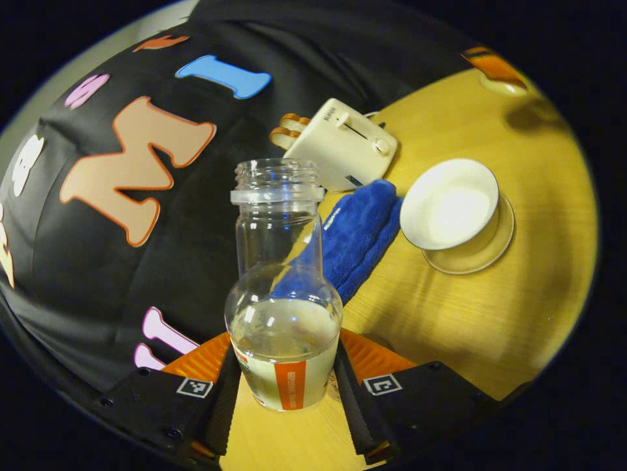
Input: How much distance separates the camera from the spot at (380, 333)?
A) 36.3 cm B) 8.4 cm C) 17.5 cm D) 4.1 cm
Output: C
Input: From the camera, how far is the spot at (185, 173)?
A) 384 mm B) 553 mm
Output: A
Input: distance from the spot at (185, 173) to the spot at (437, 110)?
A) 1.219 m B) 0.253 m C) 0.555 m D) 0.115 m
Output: C
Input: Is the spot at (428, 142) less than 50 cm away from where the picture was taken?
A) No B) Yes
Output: B
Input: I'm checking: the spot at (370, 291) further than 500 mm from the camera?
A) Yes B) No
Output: B
